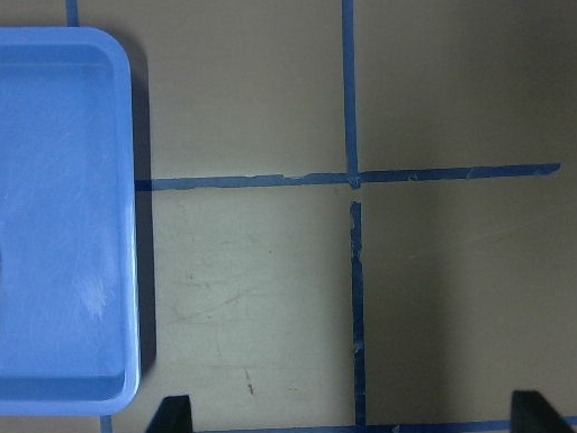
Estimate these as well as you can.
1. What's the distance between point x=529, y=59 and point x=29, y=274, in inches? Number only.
19.3
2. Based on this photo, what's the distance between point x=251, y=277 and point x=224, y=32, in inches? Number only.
8.7
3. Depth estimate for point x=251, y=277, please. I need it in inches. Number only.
19.0
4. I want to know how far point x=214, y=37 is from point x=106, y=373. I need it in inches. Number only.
12.8
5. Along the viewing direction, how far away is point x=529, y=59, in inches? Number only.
17.8
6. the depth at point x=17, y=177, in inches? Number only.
18.8
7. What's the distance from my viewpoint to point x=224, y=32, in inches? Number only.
18.1
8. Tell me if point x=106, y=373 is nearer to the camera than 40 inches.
yes
